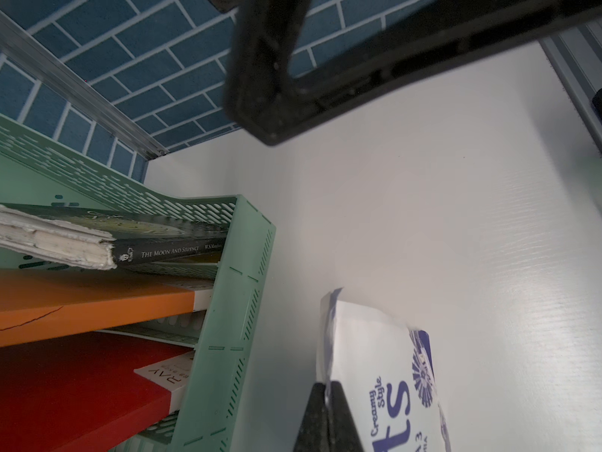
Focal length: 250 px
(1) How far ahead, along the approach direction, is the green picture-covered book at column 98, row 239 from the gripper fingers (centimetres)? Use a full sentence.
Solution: For the fingertips to be even with the green picture-covered book at column 98, row 239, the arm must advance 8.9cm.
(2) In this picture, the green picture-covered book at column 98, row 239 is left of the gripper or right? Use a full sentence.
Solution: The green picture-covered book at column 98, row 239 is positioned to the gripper's left.
